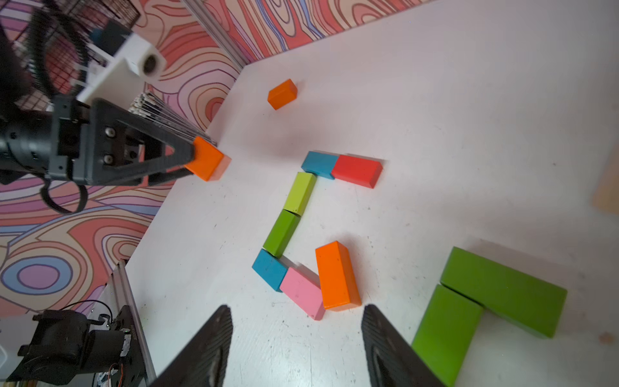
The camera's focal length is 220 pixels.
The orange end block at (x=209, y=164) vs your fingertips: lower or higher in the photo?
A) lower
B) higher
B
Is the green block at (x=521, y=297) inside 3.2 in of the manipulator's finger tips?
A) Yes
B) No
B
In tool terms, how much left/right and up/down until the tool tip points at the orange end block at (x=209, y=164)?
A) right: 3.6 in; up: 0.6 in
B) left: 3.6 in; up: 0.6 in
B
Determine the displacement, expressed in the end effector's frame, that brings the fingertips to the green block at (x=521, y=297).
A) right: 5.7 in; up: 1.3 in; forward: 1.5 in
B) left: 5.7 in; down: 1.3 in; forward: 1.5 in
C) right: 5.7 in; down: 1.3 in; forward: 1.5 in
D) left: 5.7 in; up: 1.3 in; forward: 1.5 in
C
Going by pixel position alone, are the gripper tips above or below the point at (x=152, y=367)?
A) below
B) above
B
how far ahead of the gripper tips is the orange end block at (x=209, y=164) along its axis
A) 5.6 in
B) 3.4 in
A
